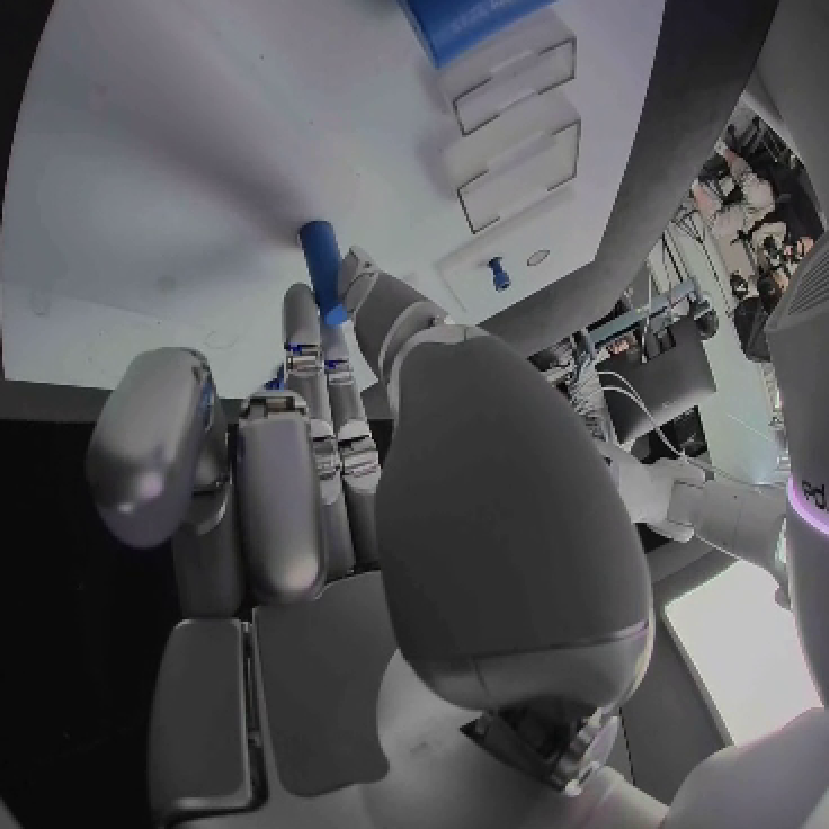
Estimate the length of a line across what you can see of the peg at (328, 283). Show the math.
Real size ≈ 4.3 cm
Edges: (313, 221), (339, 324)
Apparent size = √((339 - 313)² + (324 - 221)²) = 106 px
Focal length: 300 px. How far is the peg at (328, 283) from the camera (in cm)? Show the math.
Distance = focal length × real size / apparent size = 300 × 4.3 / 106 = 12.2 cm
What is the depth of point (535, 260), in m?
0.25
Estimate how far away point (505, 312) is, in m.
0.37
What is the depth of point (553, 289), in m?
0.36
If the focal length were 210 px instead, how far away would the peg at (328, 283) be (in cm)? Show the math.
Distance = focal length × real size / apparent size = 210 × 4.3 / 106 = 8.5 cm
